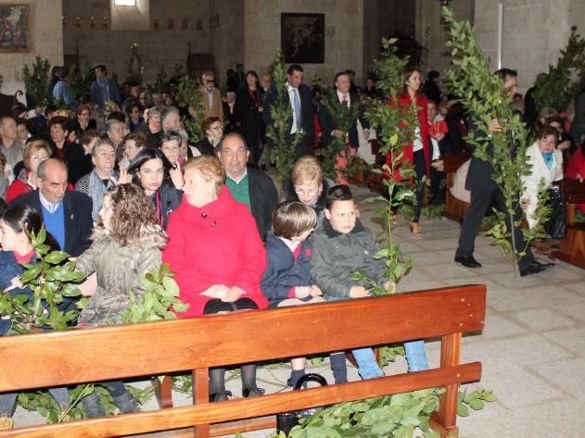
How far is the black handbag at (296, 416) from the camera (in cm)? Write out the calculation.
Opposite edges: (317, 373), (284, 434)
True size ≈ 31.7 cm
Size in pixels = √((317 − 284)² + (434 − 373)²) = 69 px
Focal length ≈ 680 px
Distance from the camera = focal length × true size ÷ size in pixels = 680 × 31.7 ÷ 69 = 312.4 cm
